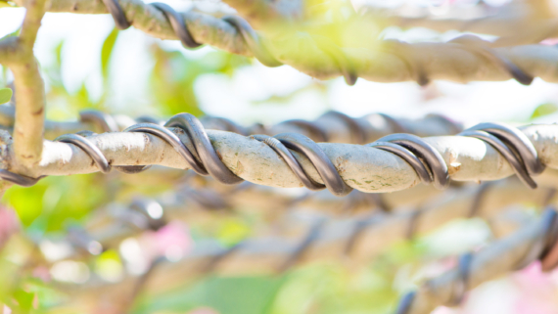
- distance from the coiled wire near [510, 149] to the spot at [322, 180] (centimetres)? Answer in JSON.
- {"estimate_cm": 6.6}
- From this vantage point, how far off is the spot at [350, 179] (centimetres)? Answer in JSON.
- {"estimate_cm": 20.8}
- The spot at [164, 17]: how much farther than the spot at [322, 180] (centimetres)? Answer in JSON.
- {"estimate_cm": 5.2}
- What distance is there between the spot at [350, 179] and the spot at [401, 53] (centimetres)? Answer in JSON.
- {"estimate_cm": 10.1}
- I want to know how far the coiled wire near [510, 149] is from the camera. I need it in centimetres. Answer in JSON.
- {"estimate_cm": 22.6}
